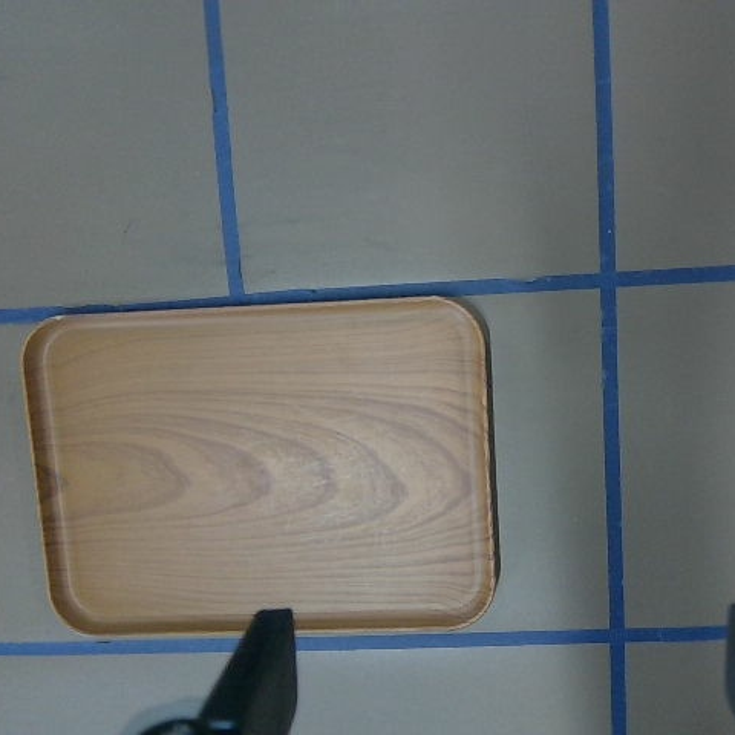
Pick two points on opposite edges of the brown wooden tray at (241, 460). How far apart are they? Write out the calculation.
True span ≈ 31.2 cm
Edges: (36, 483), (489, 460)
Apparent span = √((489 - 36)² + (483 - 460)²) = 454 px
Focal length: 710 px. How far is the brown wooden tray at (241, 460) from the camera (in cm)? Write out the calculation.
Depth = focal length · true span / apparent span = 710 · 31.2 / 454 = 48.8 cm
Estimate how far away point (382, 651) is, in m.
0.495
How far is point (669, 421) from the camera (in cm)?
46.4
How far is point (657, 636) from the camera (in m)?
0.482
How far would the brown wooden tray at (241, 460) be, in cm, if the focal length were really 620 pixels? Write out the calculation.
Depth = focal length · true span / apparent span = 620 · 31.2 / 454 = 42.6 cm
